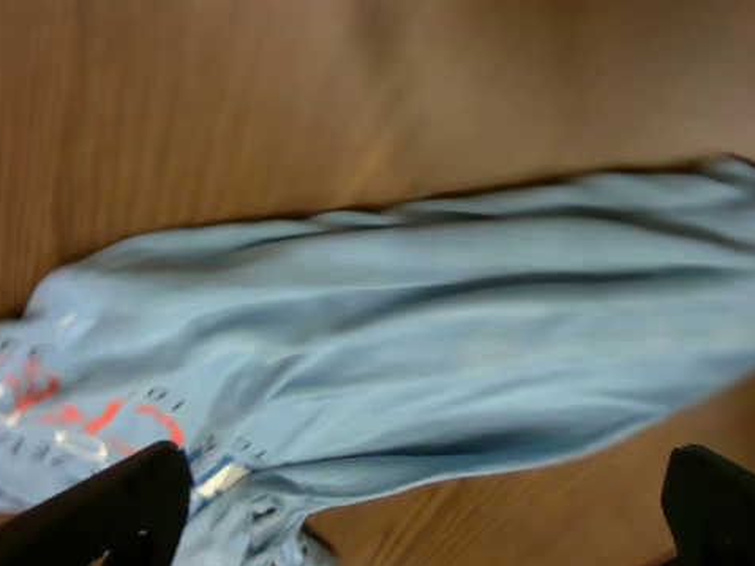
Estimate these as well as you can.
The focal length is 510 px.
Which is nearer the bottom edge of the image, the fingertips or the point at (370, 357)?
the fingertips
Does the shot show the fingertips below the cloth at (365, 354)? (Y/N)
Y
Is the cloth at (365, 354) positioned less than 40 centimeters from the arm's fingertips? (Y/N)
Y
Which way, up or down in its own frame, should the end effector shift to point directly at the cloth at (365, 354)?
down
